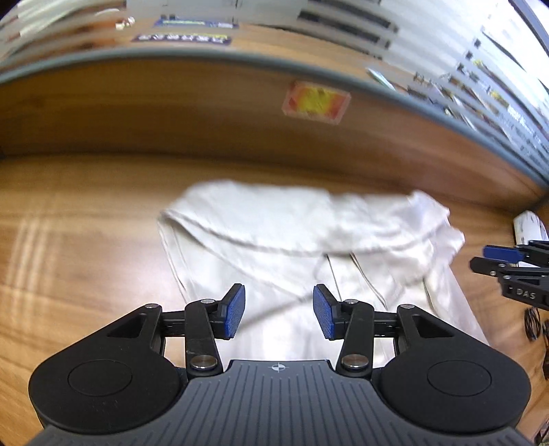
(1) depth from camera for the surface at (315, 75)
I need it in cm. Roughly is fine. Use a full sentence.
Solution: Looking through the camera, the surface at (315, 75) is about 21 centimetres away.
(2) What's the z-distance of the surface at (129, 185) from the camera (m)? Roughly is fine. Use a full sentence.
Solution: Measured from the camera, the surface at (129, 185) is 0.26 metres away.
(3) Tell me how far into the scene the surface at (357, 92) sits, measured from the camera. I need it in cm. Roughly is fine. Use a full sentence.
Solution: In this image, the depth of the surface at (357, 92) is roughly 23 centimetres.
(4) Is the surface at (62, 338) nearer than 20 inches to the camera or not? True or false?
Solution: true
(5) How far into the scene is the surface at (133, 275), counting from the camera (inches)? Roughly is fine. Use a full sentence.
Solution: The camera is separated from the surface at (133, 275) by 8 inches.
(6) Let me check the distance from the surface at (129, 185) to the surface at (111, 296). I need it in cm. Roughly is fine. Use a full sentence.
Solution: The distance from the surface at (129, 185) to the surface at (111, 296) is 13 centimetres.
